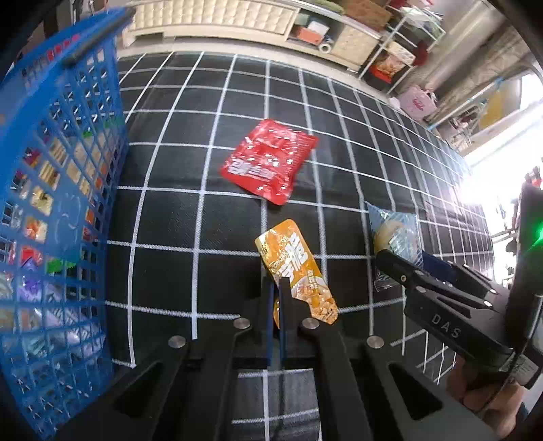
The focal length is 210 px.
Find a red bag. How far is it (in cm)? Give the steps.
Pixel: (264, 164)
Opposite edges: (240, 143), (297, 171)
Apparent size = √((297 - 240)² + (171 - 143)²) = 64 px
Actual size ≈ 5.6 cm
Depth = focal length · actual size / apparent size = 210 · 5.6 / 64 = 18.4 cm
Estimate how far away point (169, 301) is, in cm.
12.4
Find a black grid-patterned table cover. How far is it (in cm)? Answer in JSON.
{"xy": [183, 261], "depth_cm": 13.5}
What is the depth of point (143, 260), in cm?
12.6
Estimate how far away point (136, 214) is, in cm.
13.4
